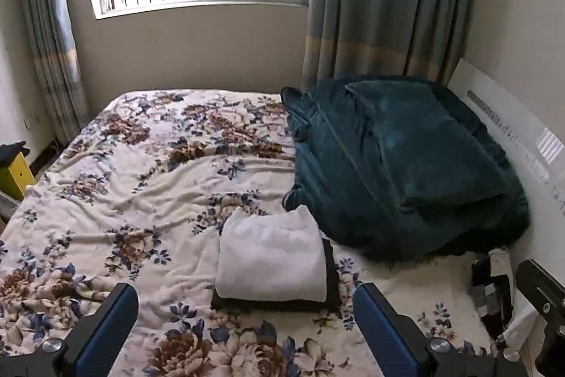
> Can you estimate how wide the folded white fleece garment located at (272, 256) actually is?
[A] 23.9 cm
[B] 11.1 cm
A
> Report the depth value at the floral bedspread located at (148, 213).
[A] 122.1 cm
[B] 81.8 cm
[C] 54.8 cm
B
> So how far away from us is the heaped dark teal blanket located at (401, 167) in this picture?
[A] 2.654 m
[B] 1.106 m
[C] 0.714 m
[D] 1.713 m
C
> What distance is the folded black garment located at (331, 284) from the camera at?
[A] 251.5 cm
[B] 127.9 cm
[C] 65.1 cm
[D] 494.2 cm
C
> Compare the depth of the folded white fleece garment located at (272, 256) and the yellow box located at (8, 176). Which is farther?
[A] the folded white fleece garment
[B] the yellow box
B
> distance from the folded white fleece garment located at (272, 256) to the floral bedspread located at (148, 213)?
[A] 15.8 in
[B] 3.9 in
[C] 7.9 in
A
